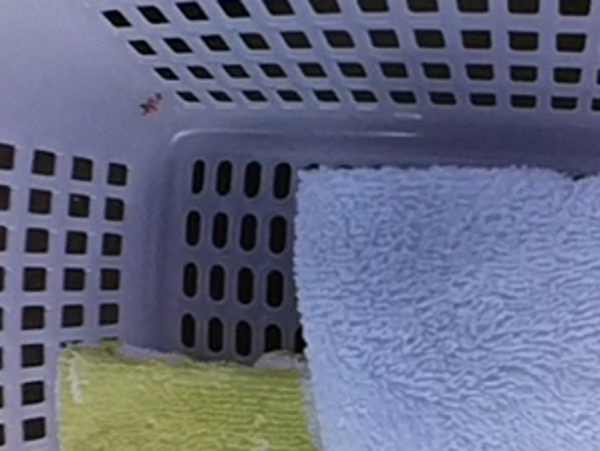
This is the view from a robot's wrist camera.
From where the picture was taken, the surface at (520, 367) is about 0.124 meters away.
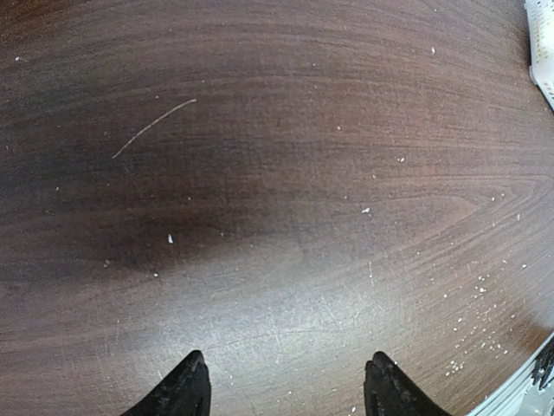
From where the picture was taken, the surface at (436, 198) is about 0.207 meters away.
